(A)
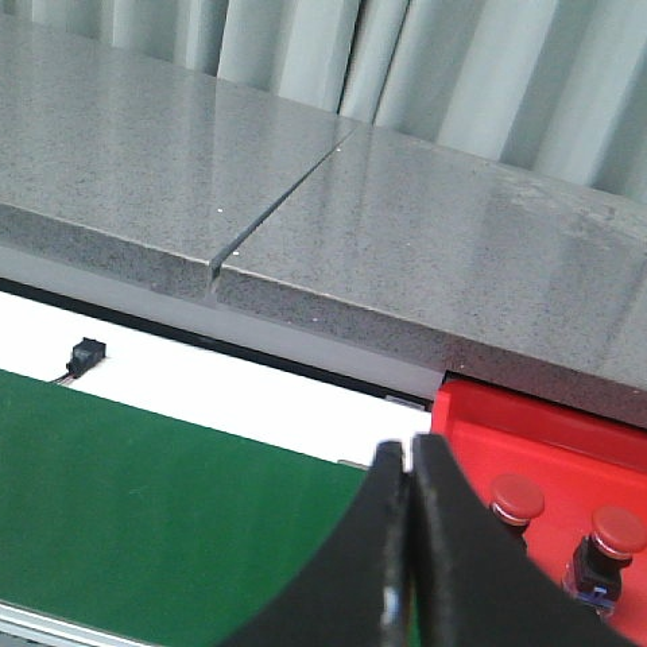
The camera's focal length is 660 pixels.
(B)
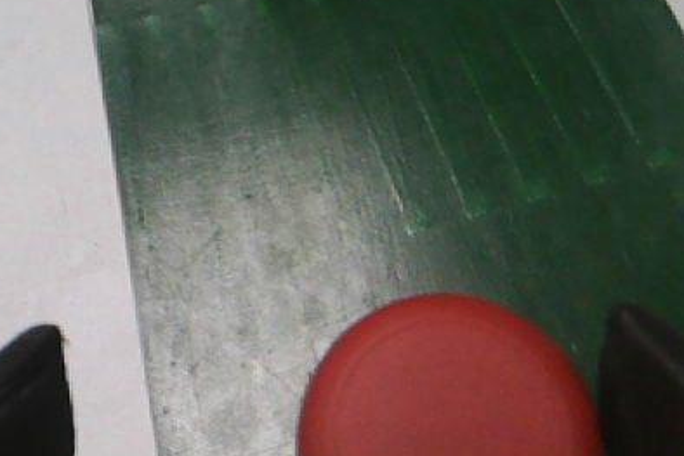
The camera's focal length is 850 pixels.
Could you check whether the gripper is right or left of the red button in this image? Left.
